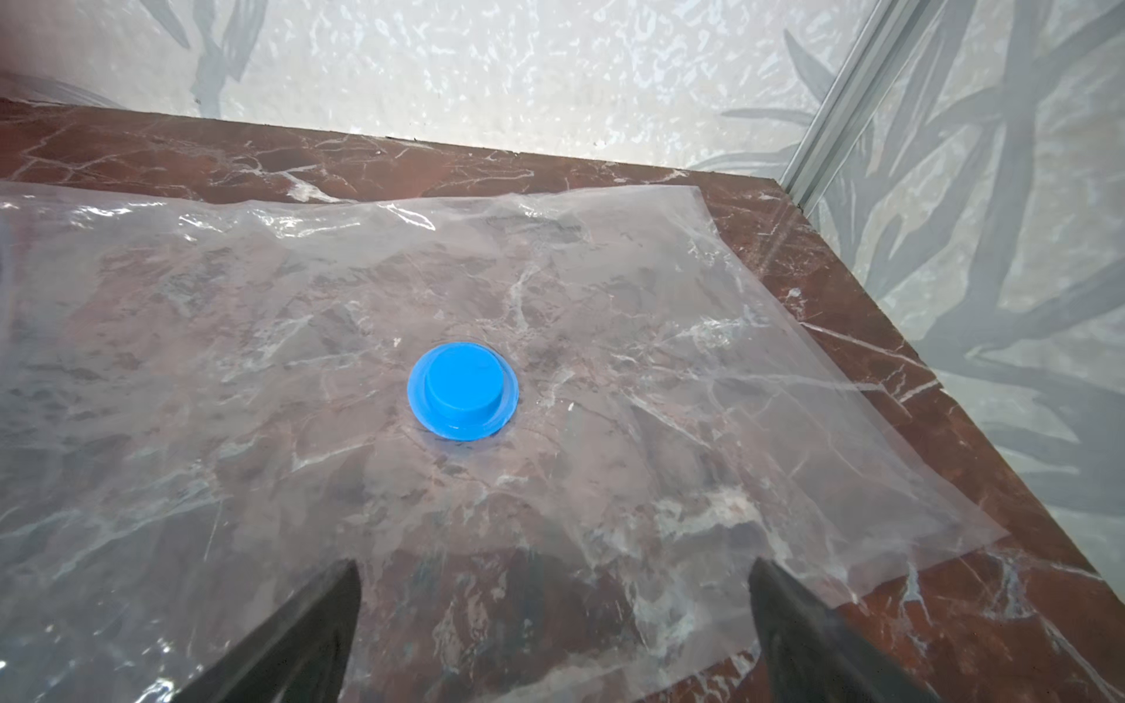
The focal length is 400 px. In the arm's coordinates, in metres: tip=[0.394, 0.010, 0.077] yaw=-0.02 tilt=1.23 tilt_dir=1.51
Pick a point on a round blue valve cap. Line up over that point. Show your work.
Round blue valve cap: pixel (463, 389)
Going straight down, the gripper lands at: (532, 638)
Error right in the image ≈ -0.038 m
Error up in the image ≈ 0.087 m
Image right, in the arm's axes = (cos(yaw), sin(yaw)) = (cos(-0.02), sin(-0.02)) = (1.000, -0.020)
Image up, in the arm's axes = (-sin(yaw), cos(yaw)) = (0.020, 1.000)
Move = error right × image right + error up × image up = -0.038 × (1.000, -0.020) + 0.087 × (0.020, 1.000) = (-0.036, 0.088) m
New position = tip + move = (0.394, 0.010) + (-0.036, 0.088) = (0.358, 0.098) m
Distance to move = √((-0.036)² + 0.088²) = 0.095 m
Already lined up (within 0.02 m)? 0.095 ≥ 0.02, so no
